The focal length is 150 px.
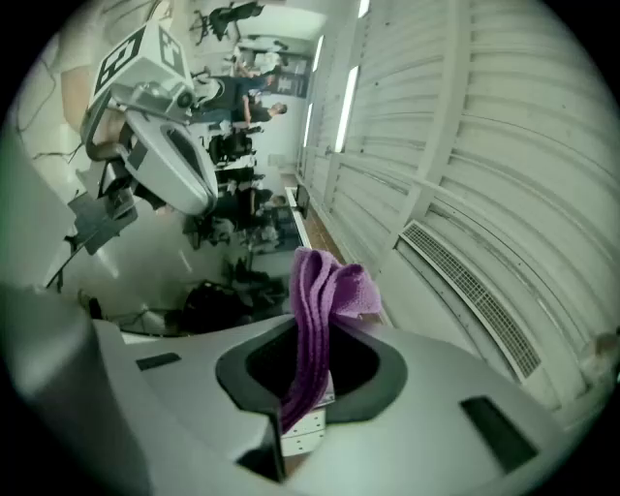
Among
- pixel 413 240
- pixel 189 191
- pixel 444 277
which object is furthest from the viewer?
pixel 413 240

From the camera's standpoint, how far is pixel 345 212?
7.881 feet

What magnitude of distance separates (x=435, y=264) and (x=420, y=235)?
230mm

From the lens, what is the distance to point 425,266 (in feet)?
2.625

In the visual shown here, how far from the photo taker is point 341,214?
99.40 inches

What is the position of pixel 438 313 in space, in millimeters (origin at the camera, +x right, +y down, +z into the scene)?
(729, 403, 664)

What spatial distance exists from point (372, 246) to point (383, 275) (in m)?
0.697

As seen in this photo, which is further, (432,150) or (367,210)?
(367,210)

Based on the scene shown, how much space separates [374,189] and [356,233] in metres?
0.686

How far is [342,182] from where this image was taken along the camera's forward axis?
2.425 metres

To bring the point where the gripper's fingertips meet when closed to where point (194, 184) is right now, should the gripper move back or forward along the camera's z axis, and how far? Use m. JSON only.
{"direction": "back", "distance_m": 0.029}

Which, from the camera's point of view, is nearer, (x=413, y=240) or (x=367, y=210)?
(x=413, y=240)

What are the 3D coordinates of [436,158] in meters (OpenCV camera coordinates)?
(0.804, -0.573, 0.715)

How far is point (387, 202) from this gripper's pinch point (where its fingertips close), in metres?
1.672

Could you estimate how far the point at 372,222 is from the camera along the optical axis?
1.746 metres

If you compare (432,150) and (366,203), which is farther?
(366,203)

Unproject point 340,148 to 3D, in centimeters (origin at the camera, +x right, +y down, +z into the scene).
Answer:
(32.1, -119.6, 161.3)

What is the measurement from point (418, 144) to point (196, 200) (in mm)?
1622

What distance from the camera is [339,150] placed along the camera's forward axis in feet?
5.373

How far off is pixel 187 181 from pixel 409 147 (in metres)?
1.684

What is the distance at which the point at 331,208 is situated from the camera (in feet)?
9.520

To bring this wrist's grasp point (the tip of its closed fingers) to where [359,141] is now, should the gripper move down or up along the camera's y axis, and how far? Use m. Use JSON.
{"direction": "up", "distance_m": 1.570}

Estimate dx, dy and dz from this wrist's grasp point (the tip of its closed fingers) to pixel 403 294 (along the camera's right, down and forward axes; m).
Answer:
(0.643, 0.298, 0.821)

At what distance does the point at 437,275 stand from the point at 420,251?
185 mm

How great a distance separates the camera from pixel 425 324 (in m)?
0.733

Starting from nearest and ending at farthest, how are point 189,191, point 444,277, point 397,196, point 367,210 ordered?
point 189,191
point 444,277
point 397,196
point 367,210

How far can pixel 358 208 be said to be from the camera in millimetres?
2025
